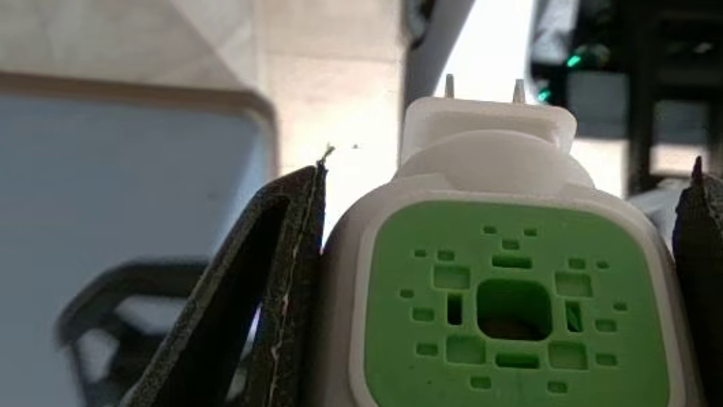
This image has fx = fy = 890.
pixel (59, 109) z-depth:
53 inches
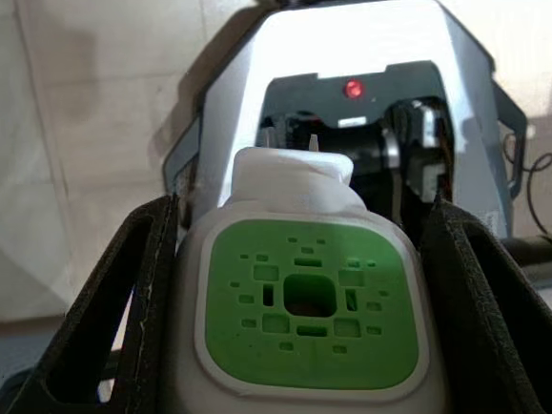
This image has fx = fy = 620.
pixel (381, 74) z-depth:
37 inches
